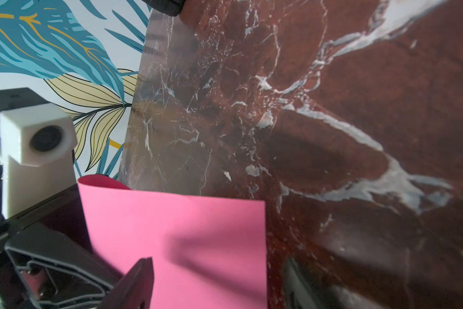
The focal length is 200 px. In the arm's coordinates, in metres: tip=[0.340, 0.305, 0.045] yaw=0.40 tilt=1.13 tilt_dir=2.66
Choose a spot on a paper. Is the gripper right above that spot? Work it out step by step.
Paper: pixel (202, 237)
Where the gripper would land: (216, 268)
Gap right in the picture ~ 0.004 m
Gap up in the picture ~ 0.014 m
Picture right, in the arm's axes = (cos(yaw), sin(yaw)) = (cos(0.40), sin(0.40)) = (0.921, 0.389)
Picture up, in the arm's axes = (-sin(yaw), cos(yaw)) = (-0.389, 0.921)
Move = gap right * picture right + gap up * picture up = 0.004 * (0.921, 0.389) + 0.014 * (-0.389, 0.921) = (-0.002, 0.014) m
New position = tip + move = (0.340, 0.305) + (-0.002, 0.014) = (0.338, 0.319) m
Distance to move = sqrt((-0.002)**2 + 0.014**2) = 0.014 m
Lined up (within 0.02 m)? 0.014 < 0.02, so yes
